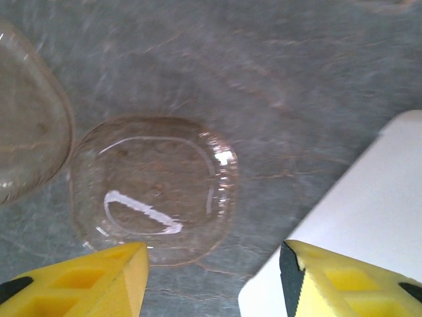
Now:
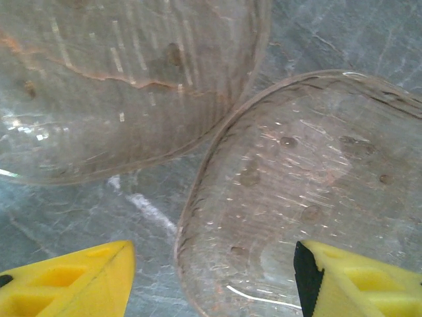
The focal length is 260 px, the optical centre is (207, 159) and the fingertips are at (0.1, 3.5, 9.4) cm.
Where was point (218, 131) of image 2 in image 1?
[68, 159]
